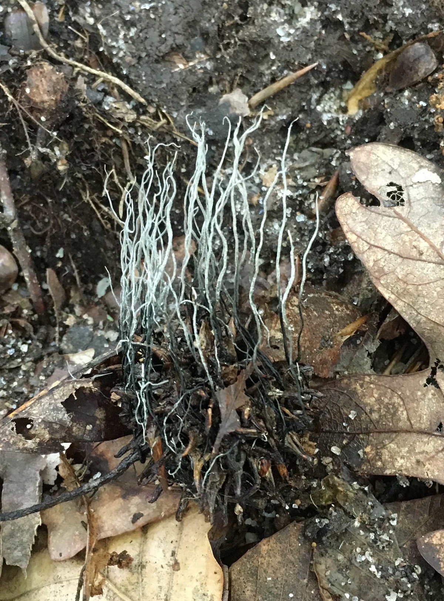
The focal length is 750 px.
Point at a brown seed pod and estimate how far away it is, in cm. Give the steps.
Pixel: (44, 89)
Opposite edges: (40, 118), (47, 62)
Span in pixels = √((47 - 40)² + (118 - 62)²) = 56 px
True span ≈ 1.7 cm
Distance from the camera = focal length × true span / span in pixels = 750 × 1.7 / 56 = 22.8 cm
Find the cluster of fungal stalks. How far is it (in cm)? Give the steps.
Pixel: (204, 322)
Opposite edges: (194, 127), (212, 509)
Span in pixels = √((212 - 194)² + (509 - 127)²) = 382 px
True span ≈ 10.4 cm
Distance from the camera = focal length × true span / span in pixels = 750 × 10.4 / 382 = 20.4 cm
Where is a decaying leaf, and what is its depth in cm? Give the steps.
Pixel: (106, 506)
Opposite edges: (49, 540), (174, 489)
Span in pixels = √((174 - 49)² + (540 - 489)²) = 135 px
True span ≈ 4.0 cm
Distance from the camera = focal length × true span / span in pixels = 750 × 4.0 / 135 = 22.2 cm
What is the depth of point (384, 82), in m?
0.234
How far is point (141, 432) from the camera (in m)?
0.209
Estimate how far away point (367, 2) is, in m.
0.230
